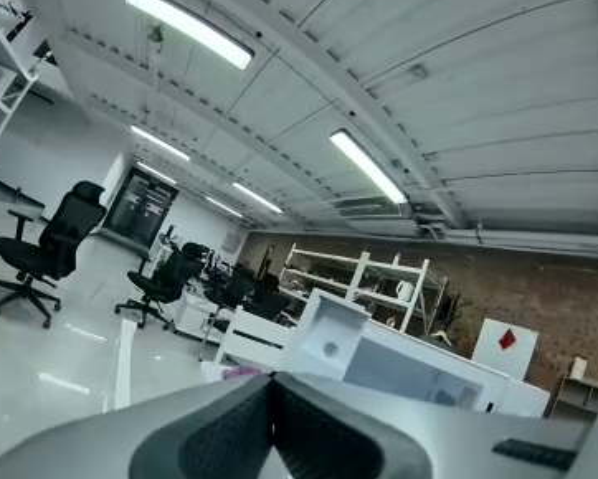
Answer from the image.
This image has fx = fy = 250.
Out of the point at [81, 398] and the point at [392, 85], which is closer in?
The point at [81, 398] is closest.
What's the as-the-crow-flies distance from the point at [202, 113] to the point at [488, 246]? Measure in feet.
approx 13.8ft
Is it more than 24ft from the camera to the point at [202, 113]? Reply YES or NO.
NO
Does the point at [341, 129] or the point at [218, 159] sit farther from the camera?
The point at [218, 159] is further.
